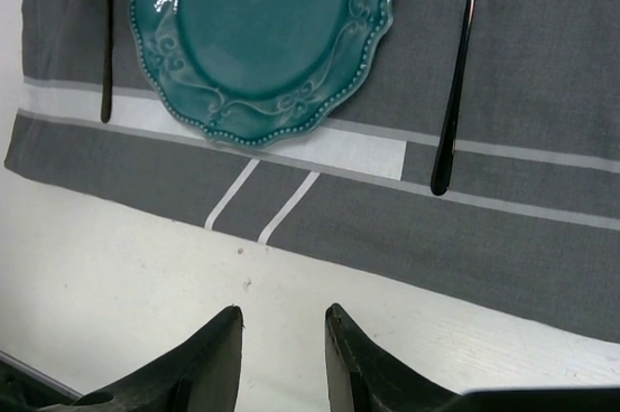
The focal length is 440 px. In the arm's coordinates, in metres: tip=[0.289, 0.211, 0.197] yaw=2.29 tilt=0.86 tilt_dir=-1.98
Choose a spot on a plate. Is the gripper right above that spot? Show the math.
Plate: pixel (249, 63)
Going straight down, the gripper lands at: (400, 257)
Offset right in the image ~ -0.107 m
Offset up in the image ~ 0.136 m
Image right, in the arm's axes = (cos(yaw), sin(yaw)) = (cos(2.29), sin(2.29)) = (-0.659, 0.752)
Image up, in the arm's axes = (-sin(yaw), cos(yaw)) = (-0.752, -0.659)
Move = offset right * image right + offset up * image up = -0.107 * (-0.659, 0.752) + 0.136 * (-0.752, -0.659) = (-0.032, -0.170) m
New position = tip + move = (0.289, 0.211) + (-0.032, -0.170) = (0.257, 0.041) m
Distance to move = sqrt((-0.032)**2 + (-0.170)**2) = 0.173 m
Lined up (within 0.02 m)? 0.173 >= 0.02, so no
